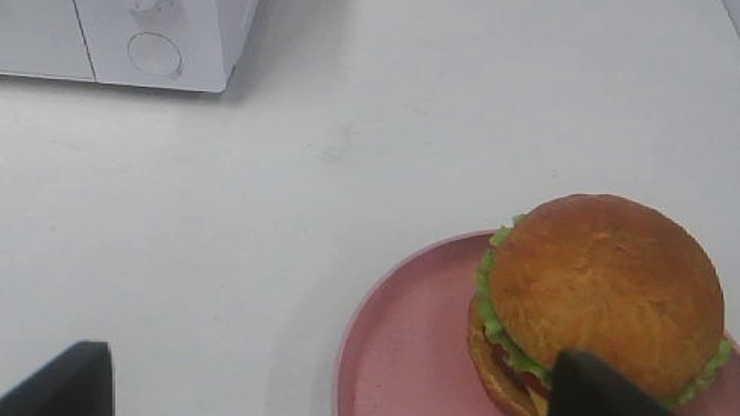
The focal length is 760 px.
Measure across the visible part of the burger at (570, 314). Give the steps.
Physical size ≈ 11.7 cm
Edge pixels: (469, 339), (717, 279)
Apparent size = sqrt((717 - 469)^2 + (339 - 279)^2) = 255 px
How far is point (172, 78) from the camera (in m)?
0.530
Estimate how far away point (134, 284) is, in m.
0.439
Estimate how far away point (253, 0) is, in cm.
58.7
